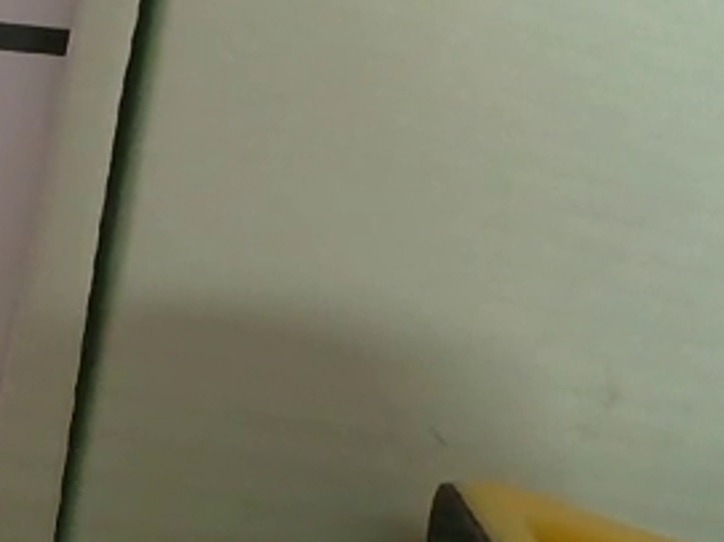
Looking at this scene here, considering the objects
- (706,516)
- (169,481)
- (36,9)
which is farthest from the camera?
(36,9)

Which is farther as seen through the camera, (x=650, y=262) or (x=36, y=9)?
(x=36, y=9)

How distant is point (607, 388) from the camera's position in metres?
0.105

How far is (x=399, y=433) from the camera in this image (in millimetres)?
96

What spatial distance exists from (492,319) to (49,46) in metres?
0.070

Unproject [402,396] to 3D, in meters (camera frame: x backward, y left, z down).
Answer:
(-0.096, -0.003, 0.011)

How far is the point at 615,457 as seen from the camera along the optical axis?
10.5 centimetres

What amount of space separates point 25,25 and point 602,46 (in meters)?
0.072

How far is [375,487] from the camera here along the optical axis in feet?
0.310

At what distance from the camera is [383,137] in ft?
0.325

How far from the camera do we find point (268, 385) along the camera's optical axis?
0.091m

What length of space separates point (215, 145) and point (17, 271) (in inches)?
1.81

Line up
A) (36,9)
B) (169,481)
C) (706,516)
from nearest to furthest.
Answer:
(169,481) → (706,516) → (36,9)

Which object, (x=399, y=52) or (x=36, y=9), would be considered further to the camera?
(x=36, y=9)

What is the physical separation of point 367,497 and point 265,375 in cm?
1.4

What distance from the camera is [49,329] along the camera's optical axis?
0.086m

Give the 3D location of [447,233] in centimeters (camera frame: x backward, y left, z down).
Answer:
(-10.0, -0.8, -0.4)

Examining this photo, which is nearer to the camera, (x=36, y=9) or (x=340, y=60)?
(x=340, y=60)

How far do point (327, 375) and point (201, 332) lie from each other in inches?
0.46

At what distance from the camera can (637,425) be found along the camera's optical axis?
106mm

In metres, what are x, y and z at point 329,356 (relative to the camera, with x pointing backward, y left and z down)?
(-0.094, 0.003, 0.007)

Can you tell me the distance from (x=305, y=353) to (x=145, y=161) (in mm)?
21

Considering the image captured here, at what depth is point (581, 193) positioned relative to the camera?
0.352 feet
